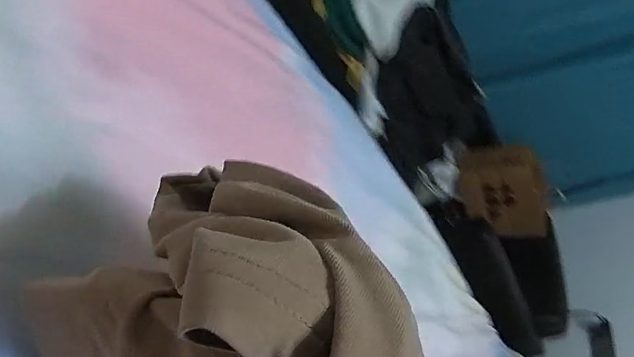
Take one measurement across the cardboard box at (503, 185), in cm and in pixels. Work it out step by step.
Physical size ≈ 33.2 cm
Opposite edges: (503, 146), (503, 236)
Size in pixels = 236 - 146 = 90 px
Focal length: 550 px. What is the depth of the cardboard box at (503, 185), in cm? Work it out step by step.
Depth = focal length * physical size / size in pixels = 550 * 33.2 / 90 = 202.9 cm
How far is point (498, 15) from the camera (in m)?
1.633
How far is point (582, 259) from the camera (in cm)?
210.5
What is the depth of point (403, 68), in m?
1.263
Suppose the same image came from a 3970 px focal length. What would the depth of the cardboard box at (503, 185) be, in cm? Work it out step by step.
Depth = focal length * physical size / size in pixels = 3970 * 33.2 / 90 = 1464.5 cm
